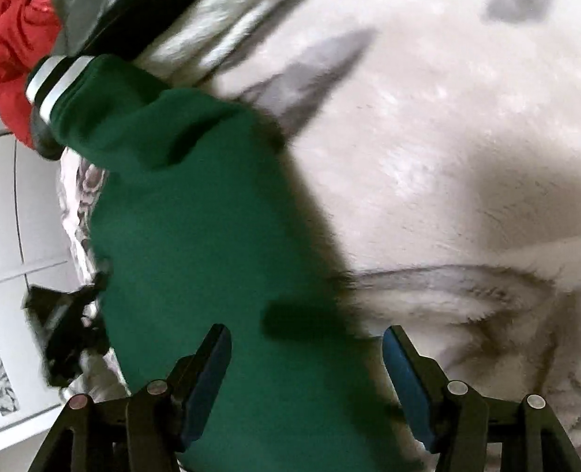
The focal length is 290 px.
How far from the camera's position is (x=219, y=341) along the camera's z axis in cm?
10.9

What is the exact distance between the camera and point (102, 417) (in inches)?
2.41

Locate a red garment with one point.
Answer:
[9,60]

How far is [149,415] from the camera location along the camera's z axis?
6.1 centimetres

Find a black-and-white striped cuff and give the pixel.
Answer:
[56,77]

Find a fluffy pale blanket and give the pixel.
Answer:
(449, 124)

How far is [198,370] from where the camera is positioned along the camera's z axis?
87mm

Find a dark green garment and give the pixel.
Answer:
[224,237]

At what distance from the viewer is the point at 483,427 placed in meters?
0.049
